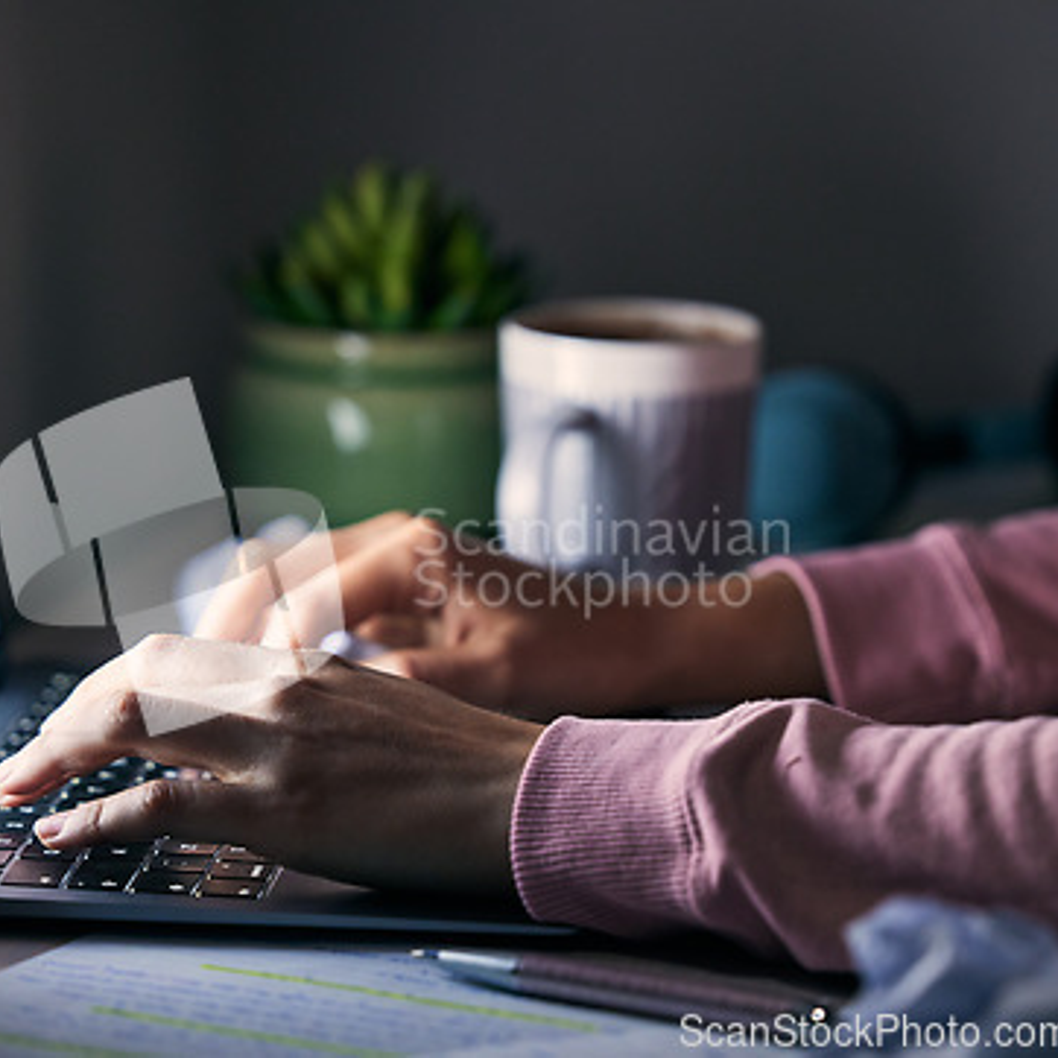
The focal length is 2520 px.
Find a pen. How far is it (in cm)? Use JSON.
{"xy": [635, 986], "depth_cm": 69.4}
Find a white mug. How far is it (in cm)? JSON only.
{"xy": [626, 434], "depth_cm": 96.0}
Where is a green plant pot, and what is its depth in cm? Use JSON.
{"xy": [369, 419], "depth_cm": 103.2}
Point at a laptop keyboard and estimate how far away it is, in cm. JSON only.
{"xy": [100, 866], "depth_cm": 75.0}
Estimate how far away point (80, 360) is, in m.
1.097
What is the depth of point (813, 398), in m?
1.107
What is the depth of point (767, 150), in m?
1.266
